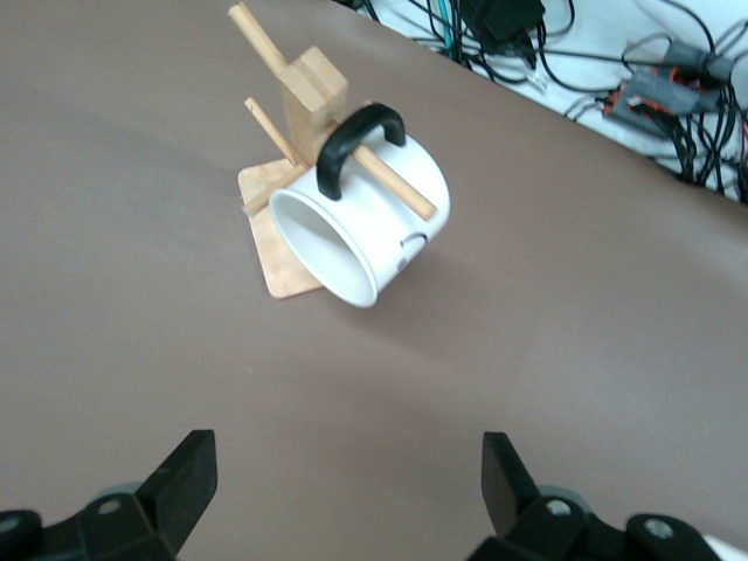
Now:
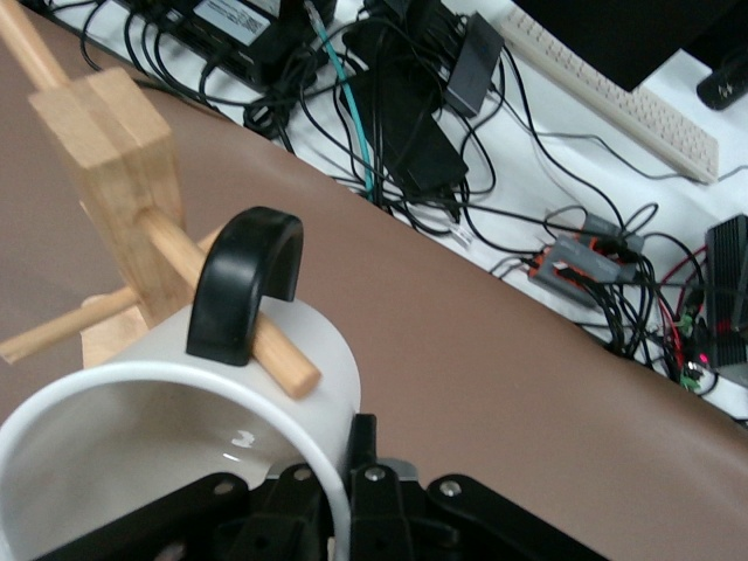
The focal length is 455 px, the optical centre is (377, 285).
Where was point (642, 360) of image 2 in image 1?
[713, 186]
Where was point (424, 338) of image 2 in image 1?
[503, 181]
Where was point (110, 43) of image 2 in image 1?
out of view
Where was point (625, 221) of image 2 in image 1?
[715, 42]
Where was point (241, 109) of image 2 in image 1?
out of view
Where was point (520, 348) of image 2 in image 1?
[591, 184]
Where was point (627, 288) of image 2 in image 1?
[707, 115]
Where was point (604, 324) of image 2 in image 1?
[676, 155]
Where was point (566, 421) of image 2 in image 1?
[629, 244]
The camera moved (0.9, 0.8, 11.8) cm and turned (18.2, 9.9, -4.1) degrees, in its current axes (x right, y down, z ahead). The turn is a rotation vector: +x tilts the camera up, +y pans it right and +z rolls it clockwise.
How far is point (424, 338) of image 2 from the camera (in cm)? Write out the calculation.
Same point in image 1: (503, 181)
Lens distortion: small
Without the rotation = (503, 181) rotated by (-18.2, -9.9, 4.1) degrees = (421, 335)
Disparity in x = 421 − 424 = -3 px, too small to triangulate
Depth ≈ 50.3 cm
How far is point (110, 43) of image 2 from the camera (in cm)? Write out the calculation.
Same point in image 1: out of view, so can't triangulate
Depth ≈ 52.0 cm
